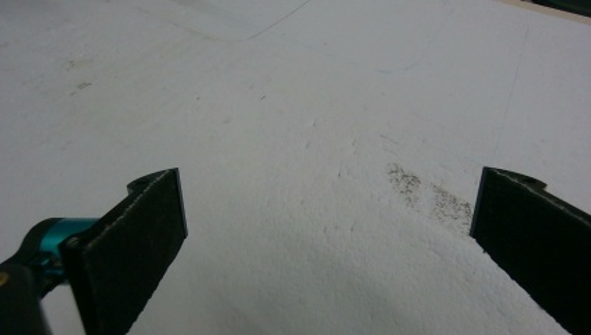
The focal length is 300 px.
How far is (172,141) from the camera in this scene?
0.599ft

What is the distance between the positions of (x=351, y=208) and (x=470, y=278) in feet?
0.201

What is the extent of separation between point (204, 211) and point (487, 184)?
12.3cm

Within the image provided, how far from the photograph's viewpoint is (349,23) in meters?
0.284

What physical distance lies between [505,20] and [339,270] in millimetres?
315

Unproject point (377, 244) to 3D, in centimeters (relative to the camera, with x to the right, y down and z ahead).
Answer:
(3.9, 3.7, 14.5)

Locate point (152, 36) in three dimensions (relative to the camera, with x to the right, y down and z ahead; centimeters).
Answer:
(-12.1, -11.1, 25.7)

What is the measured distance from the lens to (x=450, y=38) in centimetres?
27.3

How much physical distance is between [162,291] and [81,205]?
0.218 feet

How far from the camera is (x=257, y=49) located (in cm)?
24.9

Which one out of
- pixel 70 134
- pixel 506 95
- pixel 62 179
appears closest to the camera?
pixel 62 179

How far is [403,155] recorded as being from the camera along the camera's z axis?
0.182 m

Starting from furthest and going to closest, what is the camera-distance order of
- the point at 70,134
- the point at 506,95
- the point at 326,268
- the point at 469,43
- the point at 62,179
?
the point at 469,43
the point at 506,95
the point at 70,134
the point at 62,179
the point at 326,268

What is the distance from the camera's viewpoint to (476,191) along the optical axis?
0.547ft

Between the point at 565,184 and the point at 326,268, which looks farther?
the point at 565,184

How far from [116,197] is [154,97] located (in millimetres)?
82

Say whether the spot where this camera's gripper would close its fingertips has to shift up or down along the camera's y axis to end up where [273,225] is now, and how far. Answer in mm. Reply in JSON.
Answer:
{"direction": "down", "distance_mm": 22}

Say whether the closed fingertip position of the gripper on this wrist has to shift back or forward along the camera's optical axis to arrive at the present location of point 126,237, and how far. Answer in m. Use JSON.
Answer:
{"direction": "back", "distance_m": 0.048}

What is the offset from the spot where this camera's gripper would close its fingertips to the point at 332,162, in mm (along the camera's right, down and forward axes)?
(13, -9, 64)

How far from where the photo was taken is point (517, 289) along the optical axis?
134mm

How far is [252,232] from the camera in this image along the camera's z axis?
147mm

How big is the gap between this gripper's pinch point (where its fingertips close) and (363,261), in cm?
5.1

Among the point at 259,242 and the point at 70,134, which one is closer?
the point at 259,242

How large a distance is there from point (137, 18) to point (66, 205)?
0.200 metres

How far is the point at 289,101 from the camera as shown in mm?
210

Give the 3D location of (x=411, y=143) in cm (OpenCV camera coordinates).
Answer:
(7.3, -1.5, 18.8)

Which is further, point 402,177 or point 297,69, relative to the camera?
point 297,69
